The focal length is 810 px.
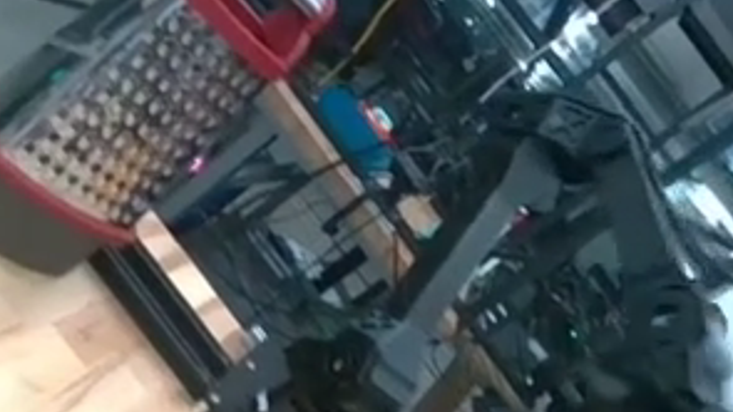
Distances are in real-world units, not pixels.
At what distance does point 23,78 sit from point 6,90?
1.6 centimetres

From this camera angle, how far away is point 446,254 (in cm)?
71.0

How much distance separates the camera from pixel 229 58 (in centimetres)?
58.1

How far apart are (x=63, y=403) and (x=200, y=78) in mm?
254

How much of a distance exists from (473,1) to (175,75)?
3.974 m

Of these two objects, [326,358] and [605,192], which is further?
[326,358]

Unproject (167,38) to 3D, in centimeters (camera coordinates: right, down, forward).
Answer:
(-13.8, -11.4, 56.2)

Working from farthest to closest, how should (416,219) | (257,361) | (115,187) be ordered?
(416,219)
(257,361)
(115,187)

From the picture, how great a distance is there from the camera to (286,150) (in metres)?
2.178

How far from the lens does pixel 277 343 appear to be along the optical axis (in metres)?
0.847

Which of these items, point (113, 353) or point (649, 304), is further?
point (113, 353)

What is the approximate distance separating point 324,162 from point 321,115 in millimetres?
292

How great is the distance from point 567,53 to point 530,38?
208 mm

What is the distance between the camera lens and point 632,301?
549 mm

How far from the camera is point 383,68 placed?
445.6 centimetres

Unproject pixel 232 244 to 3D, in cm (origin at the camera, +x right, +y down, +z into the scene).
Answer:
(-50.6, 14.7, 299.3)

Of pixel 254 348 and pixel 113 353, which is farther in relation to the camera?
pixel 254 348

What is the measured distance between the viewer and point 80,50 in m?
0.569

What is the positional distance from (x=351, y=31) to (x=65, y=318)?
13.097 feet

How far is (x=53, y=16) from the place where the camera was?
376.2 centimetres

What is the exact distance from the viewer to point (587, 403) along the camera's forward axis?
53.2 cm

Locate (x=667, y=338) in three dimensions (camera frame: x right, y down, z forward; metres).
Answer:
(0.192, 0.086, 0.521)

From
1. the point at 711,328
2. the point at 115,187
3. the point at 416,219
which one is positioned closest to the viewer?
the point at 711,328
